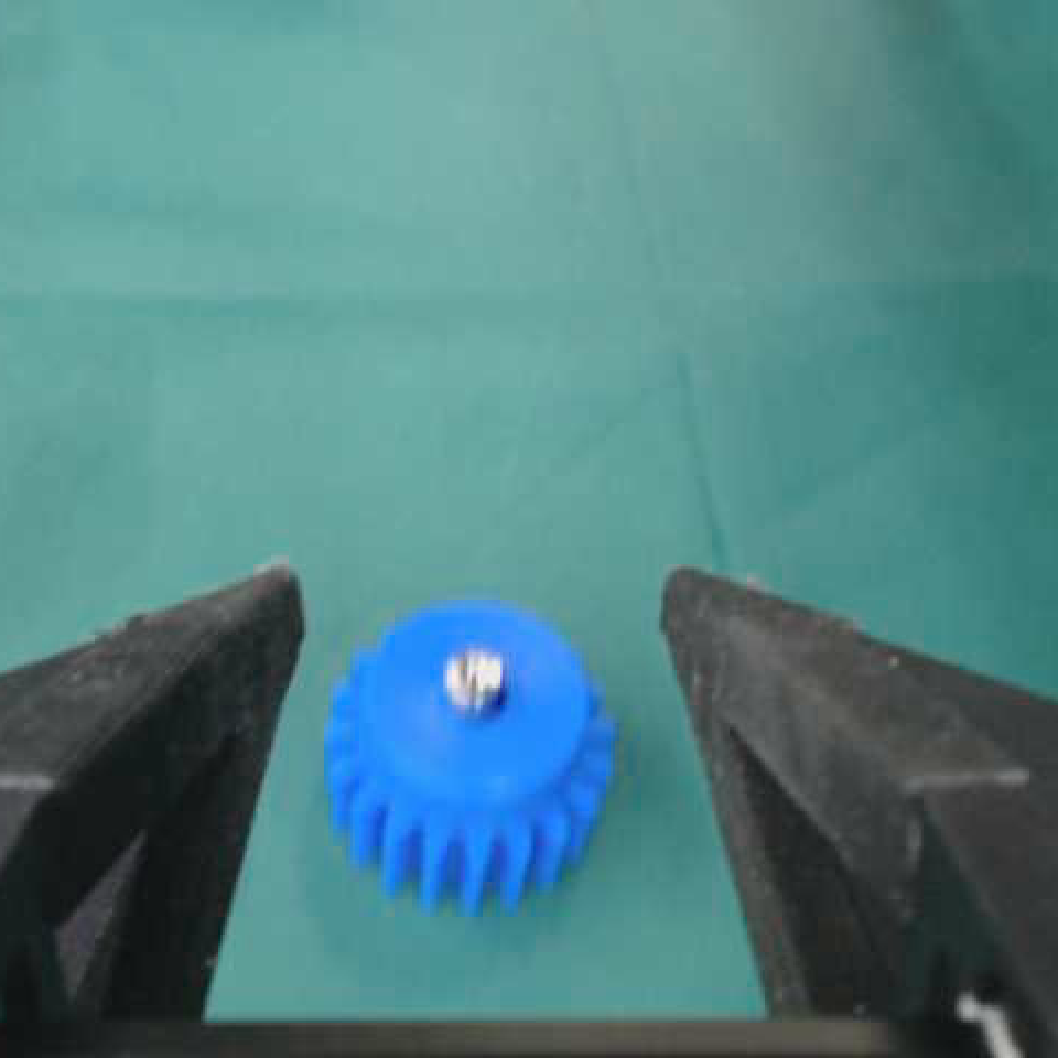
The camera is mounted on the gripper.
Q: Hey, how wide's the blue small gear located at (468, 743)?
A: 2.5 inches, roughly.
